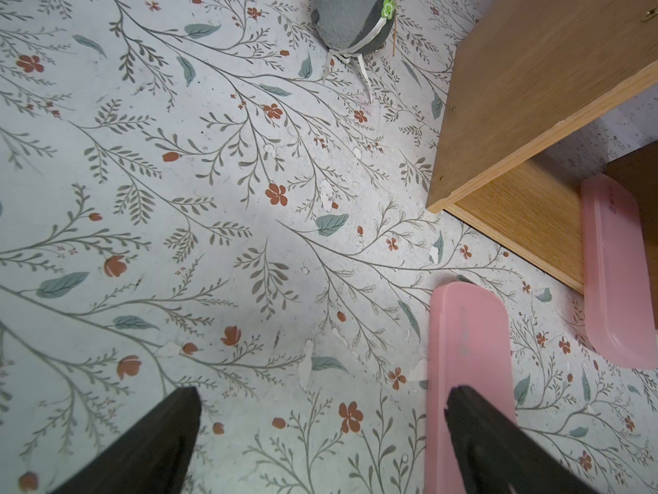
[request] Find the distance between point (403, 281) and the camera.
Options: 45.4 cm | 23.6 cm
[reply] 23.6 cm
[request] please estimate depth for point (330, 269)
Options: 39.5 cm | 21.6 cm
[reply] 21.6 cm
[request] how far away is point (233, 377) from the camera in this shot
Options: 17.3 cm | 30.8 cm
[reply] 17.3 cm
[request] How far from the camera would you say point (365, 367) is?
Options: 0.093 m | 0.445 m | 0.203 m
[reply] 0.203 m
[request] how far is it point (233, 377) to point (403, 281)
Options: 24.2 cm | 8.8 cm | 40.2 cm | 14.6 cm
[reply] 14.6 cm
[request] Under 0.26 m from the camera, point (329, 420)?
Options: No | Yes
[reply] Yes
